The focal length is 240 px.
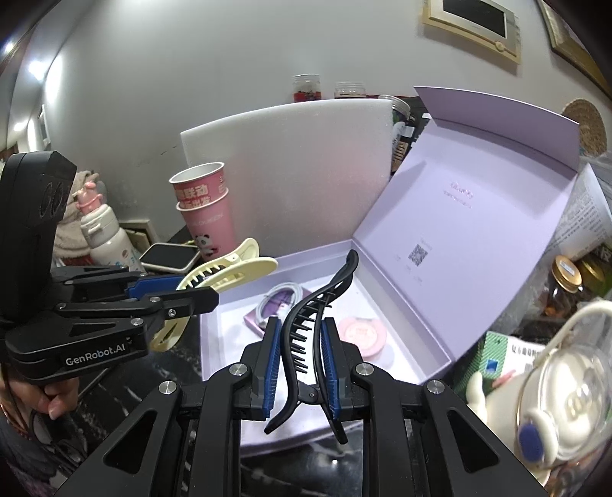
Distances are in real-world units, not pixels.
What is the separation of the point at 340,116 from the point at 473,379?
0.31m

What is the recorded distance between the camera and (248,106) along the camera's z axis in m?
0.48

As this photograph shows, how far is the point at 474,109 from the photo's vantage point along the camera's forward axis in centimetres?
16.7

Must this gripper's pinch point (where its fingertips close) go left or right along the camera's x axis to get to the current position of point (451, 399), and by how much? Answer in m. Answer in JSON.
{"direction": "right", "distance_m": 0.048}

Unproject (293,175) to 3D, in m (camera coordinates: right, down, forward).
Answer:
(-0.012, -0.120, 0.314)

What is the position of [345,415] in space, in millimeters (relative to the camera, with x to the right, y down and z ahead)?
(15, 52, 66)

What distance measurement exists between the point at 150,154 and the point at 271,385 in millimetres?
908

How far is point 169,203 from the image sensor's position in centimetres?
78.0

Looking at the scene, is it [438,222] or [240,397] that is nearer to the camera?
[240,397]

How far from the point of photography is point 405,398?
6.5 cm

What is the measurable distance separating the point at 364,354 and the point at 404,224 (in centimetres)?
15.7

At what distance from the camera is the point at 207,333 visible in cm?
24.7

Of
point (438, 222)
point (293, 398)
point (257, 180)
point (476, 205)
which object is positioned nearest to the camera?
point (293, 398)

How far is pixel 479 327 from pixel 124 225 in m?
1.35

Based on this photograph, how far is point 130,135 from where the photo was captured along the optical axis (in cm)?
63.0

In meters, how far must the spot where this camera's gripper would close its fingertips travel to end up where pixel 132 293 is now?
0.12

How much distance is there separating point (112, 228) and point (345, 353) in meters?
0.39

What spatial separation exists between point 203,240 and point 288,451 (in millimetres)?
312

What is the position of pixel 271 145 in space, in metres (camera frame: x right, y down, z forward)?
(-0.041, -0.158, 0.294)

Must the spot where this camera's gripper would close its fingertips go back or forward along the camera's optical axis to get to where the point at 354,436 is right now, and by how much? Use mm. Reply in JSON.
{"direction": "forward", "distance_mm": 49}

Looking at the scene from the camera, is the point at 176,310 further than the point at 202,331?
No

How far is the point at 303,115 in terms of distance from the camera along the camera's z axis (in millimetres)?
256

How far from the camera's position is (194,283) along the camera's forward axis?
161 millimetres

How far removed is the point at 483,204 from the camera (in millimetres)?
178

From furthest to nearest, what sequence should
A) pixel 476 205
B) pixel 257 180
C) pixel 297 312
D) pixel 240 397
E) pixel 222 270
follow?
pixel 257 180
pixel 476 205
pixel 222 270
pixel 297 312
pixel 240 397

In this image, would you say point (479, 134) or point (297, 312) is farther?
point (479, 134)

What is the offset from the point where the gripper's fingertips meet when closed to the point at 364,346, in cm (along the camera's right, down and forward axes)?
(6.2, 5.1, 9.4)
